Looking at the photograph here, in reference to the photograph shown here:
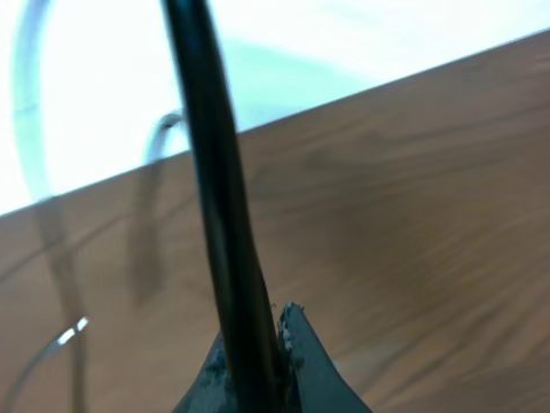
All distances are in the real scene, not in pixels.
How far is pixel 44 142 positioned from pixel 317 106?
34.5 centimetres

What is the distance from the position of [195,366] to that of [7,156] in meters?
0.32

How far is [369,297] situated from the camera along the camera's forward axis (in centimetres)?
39.1

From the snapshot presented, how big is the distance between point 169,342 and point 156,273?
0.263 ft

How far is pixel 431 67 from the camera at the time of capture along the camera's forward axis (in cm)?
51.5

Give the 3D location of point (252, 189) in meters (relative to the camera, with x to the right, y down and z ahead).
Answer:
(-0.028, -0.021, 0.465)

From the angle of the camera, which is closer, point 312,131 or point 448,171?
point 448,171

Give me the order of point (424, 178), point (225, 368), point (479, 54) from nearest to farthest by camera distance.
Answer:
1. point (225, 368)
2. point (424, 178)
3. point (479, 54)

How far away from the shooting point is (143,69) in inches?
14.79

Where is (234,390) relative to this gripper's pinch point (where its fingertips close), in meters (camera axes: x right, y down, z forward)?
(-0.002, -0.004, -0.035)

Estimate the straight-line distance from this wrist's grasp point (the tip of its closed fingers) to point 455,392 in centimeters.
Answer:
33.0

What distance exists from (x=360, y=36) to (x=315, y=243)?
24.4cm

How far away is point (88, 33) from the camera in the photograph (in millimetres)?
328

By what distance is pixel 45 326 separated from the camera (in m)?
0.41

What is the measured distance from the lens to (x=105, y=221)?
46.6cm

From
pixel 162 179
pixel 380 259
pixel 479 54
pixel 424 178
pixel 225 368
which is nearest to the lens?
pixel 225 368

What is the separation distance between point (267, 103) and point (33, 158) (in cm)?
29.3

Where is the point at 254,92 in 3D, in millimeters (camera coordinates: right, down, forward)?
(-25, -139, 453)

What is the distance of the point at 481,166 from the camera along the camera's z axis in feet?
1.47

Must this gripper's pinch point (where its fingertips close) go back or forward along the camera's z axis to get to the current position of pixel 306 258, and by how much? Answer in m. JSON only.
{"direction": "forward", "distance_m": 0.322}

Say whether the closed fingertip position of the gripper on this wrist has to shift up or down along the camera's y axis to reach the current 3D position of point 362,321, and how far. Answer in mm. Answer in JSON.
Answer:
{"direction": "down", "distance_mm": 82}

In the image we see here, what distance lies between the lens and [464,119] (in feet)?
1.57

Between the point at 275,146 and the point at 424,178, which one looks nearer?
the point at 424,178

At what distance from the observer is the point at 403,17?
42.9 cm

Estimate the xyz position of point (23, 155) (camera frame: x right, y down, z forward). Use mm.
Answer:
(-295, -60, 418)

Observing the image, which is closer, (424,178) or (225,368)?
(225,368)

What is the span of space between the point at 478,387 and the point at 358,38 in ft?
1.25
